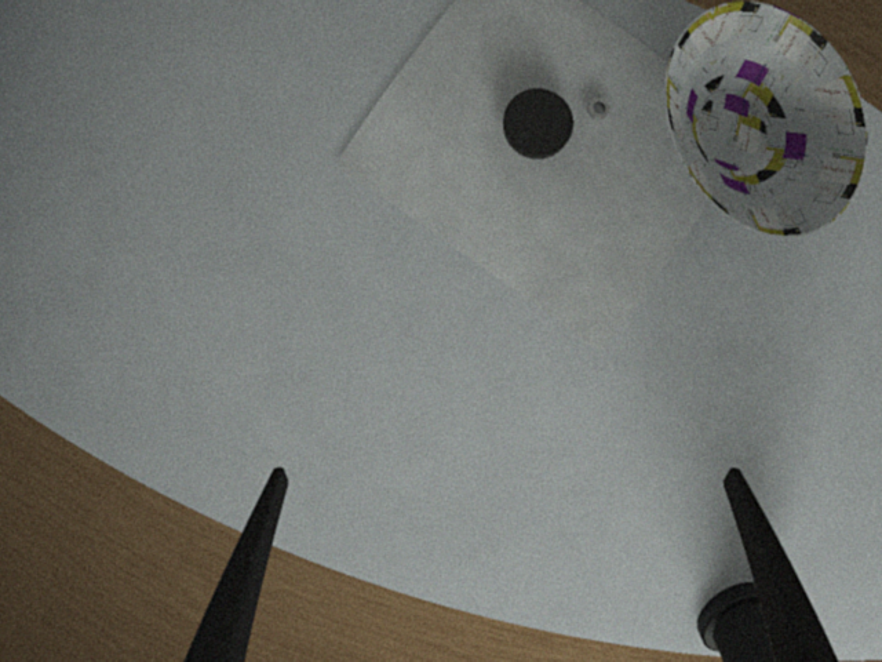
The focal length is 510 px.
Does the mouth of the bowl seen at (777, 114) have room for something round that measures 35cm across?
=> no
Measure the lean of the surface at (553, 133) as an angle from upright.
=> about 90°
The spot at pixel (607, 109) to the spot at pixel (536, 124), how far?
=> about 6cm
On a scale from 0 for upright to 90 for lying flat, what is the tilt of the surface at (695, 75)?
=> about 35°
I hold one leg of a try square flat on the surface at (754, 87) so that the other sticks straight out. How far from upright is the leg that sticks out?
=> about 55°
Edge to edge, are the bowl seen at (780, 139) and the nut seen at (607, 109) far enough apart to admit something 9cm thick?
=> no
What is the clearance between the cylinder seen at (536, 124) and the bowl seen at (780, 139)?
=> about 8cm
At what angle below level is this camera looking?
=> about 77°
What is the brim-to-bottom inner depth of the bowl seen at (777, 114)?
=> about 7cm
